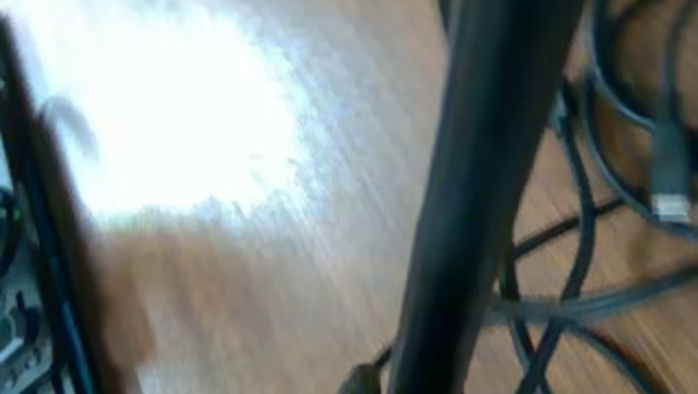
Compute the depth of the surface at (607,1) in camera coordinates.
A. 0.296 meters
B. 0.204 meters
Answer:
A
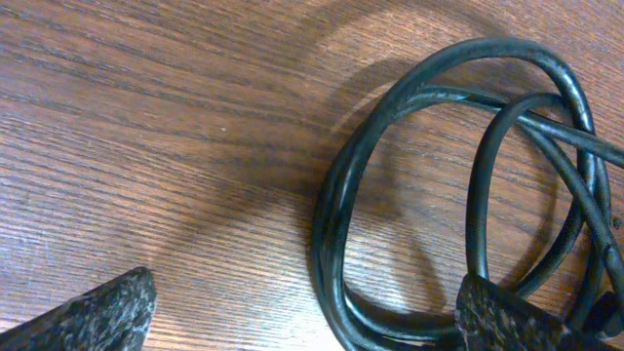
Compute the depth of the surface at (345,187) in camera coordinates.
A. 0.174 meters
B. 0.100 meters
Answer:
B
